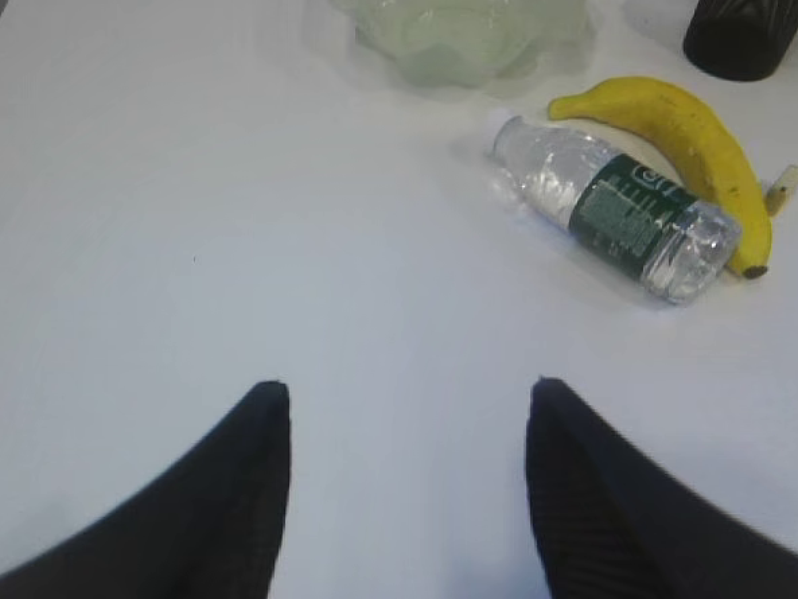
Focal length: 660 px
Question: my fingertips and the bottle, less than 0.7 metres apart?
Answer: yes

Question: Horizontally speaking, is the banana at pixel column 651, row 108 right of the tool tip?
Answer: yes

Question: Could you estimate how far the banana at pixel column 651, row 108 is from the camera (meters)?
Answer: 0.479

